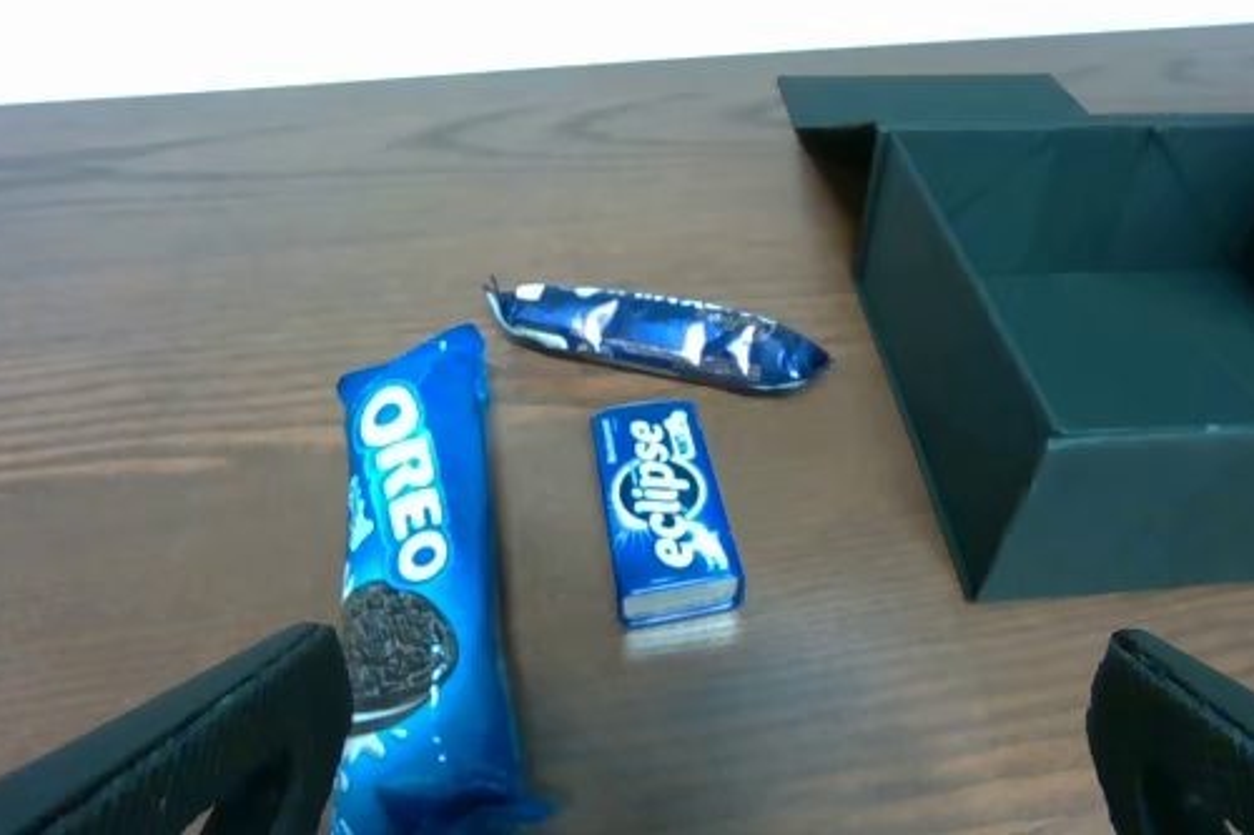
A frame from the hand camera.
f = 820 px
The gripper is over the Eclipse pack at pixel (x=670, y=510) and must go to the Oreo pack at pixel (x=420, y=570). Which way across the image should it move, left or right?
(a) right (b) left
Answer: (b)
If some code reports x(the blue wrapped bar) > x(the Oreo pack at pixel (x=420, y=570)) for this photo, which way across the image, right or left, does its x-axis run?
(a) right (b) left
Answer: (a)
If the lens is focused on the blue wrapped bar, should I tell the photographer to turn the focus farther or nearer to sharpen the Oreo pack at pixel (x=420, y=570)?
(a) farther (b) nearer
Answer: (b)
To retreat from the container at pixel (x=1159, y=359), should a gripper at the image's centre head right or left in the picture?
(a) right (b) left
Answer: (b)
